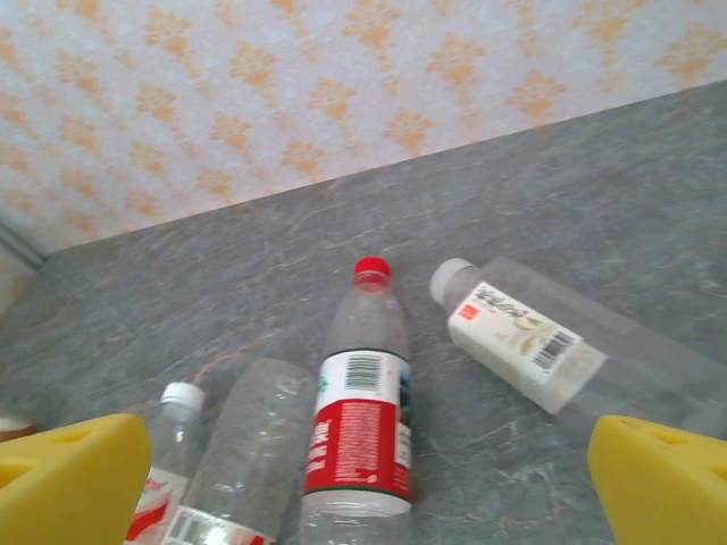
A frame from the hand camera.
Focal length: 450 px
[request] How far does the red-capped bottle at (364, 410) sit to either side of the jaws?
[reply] Around 0.3 cm to the left.
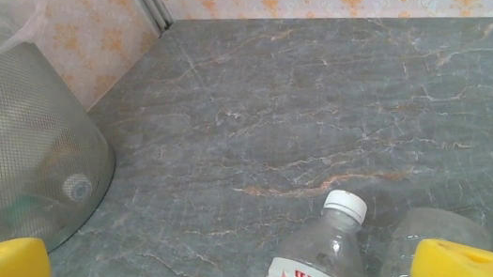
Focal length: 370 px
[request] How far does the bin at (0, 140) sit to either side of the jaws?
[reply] Around 22.7 cm to the left.
